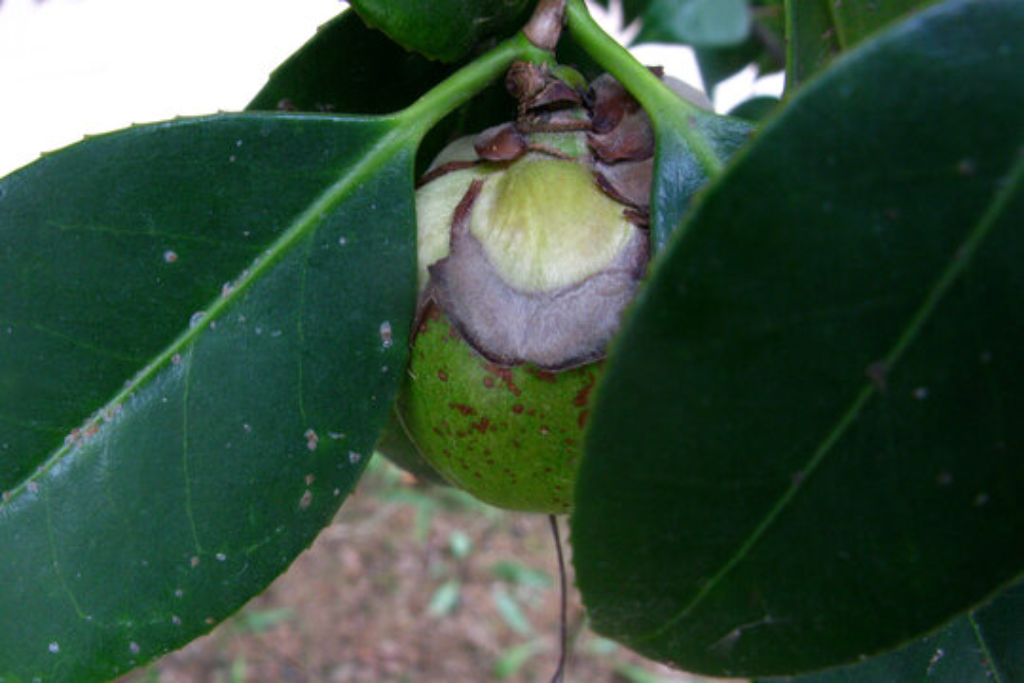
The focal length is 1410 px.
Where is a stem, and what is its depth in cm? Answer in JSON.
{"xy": [469, 84], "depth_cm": 14.0}
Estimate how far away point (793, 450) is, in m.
0.11
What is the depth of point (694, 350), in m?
0.10
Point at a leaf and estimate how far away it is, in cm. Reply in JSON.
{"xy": [359, 88], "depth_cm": 15.4}
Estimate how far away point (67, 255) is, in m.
0.13
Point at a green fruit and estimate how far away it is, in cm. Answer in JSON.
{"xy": [526, 289], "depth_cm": 13.3}
